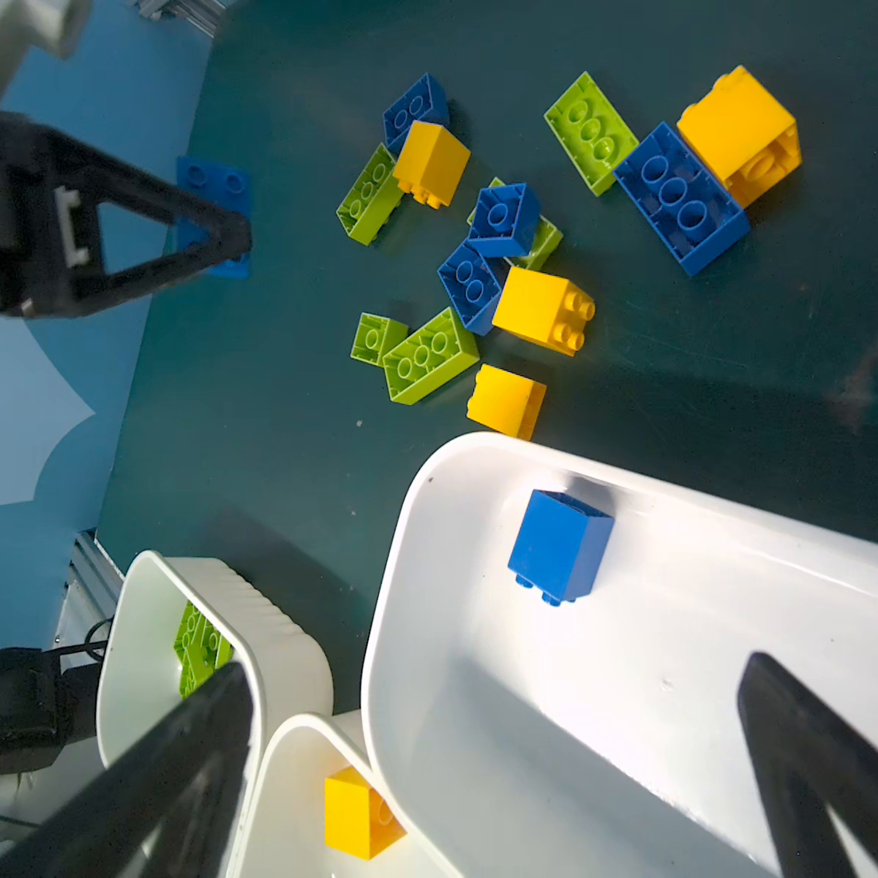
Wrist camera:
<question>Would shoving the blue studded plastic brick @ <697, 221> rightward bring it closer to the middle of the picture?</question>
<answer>no</answer>
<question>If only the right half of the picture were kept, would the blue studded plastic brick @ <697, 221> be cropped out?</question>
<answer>no</answer>
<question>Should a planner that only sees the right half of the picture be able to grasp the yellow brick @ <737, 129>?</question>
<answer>yes</answer>
